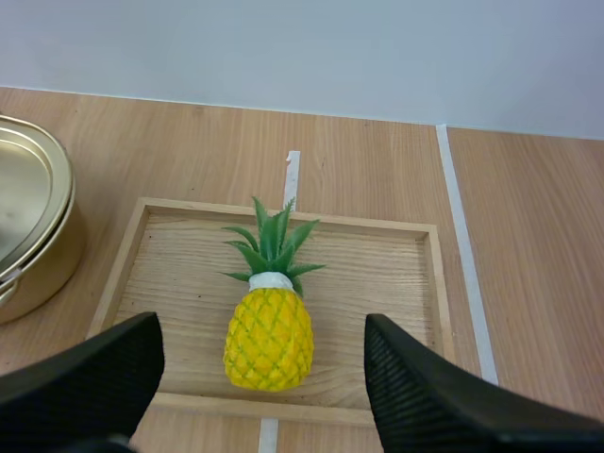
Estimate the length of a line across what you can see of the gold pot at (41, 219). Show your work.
Real size ≈ 13.3 cm
Edges: (42, 128), (42, 303)
Size in pixels = 303 - 128 = 175 px
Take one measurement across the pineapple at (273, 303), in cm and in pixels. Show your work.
Real size ≈ 11.1 cm
Edges: (273, 391), (274, 216)
Size in pixels = sqrt((274 - 273)^2 + (391 - 216)^2) = 175 px
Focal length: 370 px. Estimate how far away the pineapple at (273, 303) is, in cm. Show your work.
Distance from the camera = focal length * real size / size in pixels = 370 * 11.1 / 175 = 23.5 cm
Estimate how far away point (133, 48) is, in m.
0.357
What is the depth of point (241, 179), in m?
0.360
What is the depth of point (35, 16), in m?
0.335
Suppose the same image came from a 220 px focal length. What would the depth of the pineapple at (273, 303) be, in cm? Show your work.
Distance from the camera = focal length * real size / size in pixels = 220 * 11.1 / 175 = 14.0 cm
